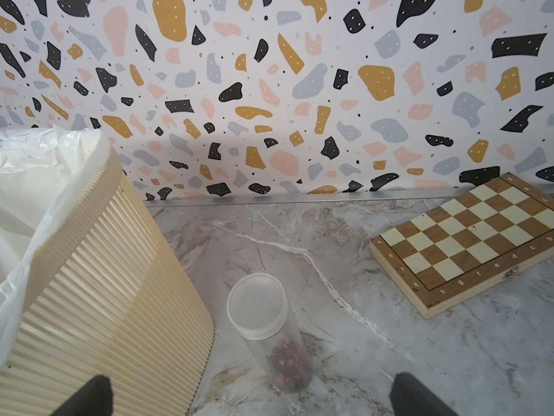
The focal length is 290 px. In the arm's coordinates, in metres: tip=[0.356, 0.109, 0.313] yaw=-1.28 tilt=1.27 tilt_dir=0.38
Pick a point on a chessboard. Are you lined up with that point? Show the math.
Chessboard: pixel (501, 229)
Where the gripper would land if lowered vertically: below the picture
Error right in the picture ≈ 0.274 m
Error up in the picture ≈ 0.244 m
Picture right, in the arm's axes = (cos(yaw), sin(yaw)) = (cos(-1.28), sin(-1.28)) = (0.287, -0.958)
Picture up, in the arm's axes = (-sin(yaw), cos(yaw)) = (0.958, 0.287)
Move = error right × picture right + error up × picture up = 0.274 × (0.287, -0.958) + 0.244 × (0.958, 0.287) = (0.312, -0.192) m
Goal = tip + move = (0.356, 0.109) + (0.312, -0.192) = (0.668, -0.083) m
Distance to move = √(0.312² + (-0.192)²) = 0.366 m
Lined up (within 0.02 m)? 0.366 ≥ 0.02, so no
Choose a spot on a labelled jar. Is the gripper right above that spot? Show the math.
Labelled jar: pixel (265, 324)
Where the gripper would land if lowered vertically: below the picture
Error right in the picture ≈ -0.023 m
Error up in the picture ≈ 0.084 m
Picture right, in the arm's axes = (cos(yaw), sin(yaw)) = (cos(-1.28), sin(-1.28)) = (0.287, -0.958)
Picture up, in the arm's axes = (-sin(yaw), cos(yaw)) = (0.958, 0.287)
Move = error right × picture right + error up × picture up = -0.023 × (0.287, -0.958) + 0.084 × (0.958, 0.287) = (0.074, 0.046) m
Goal = tip + move = (0.356, 0.109) + (0.074, 0.046) = (0.430, 0.155) m
Distance to move = √(0.074² + 0.046²) = 0.087 m
Lined up (within 0.02 m)? 0.087 ≥ 0.02, so no
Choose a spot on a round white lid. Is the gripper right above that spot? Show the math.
Round white lid: pixel (257, 297)
Where the gripper would land if lowered vertically: below the picture
Error right in the picture ≈ -0.030 m
Error up in the picture ≈ 0.108 m
Picture right, in the arm's axes = (cos(yaw), sin(yaw)) = (cos(-1.28), sin(-1.28)) = (0.287, -0.958)
Picture up, in the arm's axes = (-sin(yaw), cos(yaw)) = (0.958, 0.287)
Move = error right × picture right + error up × picture up = -0.030 × (0.287, -0.958) + 0.108 × (0.958, 0.287) = (0.095, 0.060) m
Goal = tip + move = (0.356, 0.109) + (0.095, 0.060) = (0.451, 0.169) m
Distance to move = √(0.095² + 0.060²) = 0.112 m
Lined up (within 0.02 m)? 0.112 ≥ 0.02, so no
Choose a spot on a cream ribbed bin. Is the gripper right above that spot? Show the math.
Cream ribbed bin: pixel (115, 314)
Where the gripper would land if lowered vertically: below the picture
Error right in the picture ≈ -0.148 m
Error up in the picture ≈ 0.093 m
Picture right, in the arm's axes = (cos(yaw), sin(yaw)) = (cos(-1.28), sin(-1.28)) = (0.287, -0.958)
Picture up, in the arm's axes = (-sin(yaw), cos(yaw)) = (0.958, 0.287)
Move = error right × picture right + error up × picture up = -0.148 × (0.287, -0.958) + 0.093 × (0.958, 0.287) = (0.047, 0.168) m
Goal = tip + move = (0.356, 0.109) + (0.047, 0.168) = (0.403, 0.277) m
Distance to move = √(0.047² + 0.168²) = 0.174 m
Lined up (within 0.02 m)? 0.174 ≥ 0.02, so no
